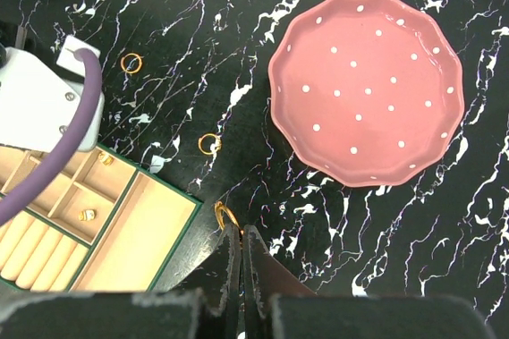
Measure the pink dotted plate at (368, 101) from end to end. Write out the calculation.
Actual size ~ 19.2 cm
Opposite edges: (281, 43), (451, 134)
Size in pixels = sqrt((451 - 281)**2 + (134 - 43)**2) = 193 px
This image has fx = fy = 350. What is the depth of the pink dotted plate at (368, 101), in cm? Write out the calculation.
Distance from the camera = focal length * actual size / size in pixels = 350 * 19.2 / 193 = 34.8 cm
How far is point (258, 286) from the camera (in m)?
0.079
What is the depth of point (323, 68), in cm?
35.6
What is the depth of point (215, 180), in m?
0.355
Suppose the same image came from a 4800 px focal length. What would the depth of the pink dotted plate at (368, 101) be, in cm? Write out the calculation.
Distance from the camera = focal length * actual size / size in pixels = 4800 * 19.2 / 193 = 477.5 cm
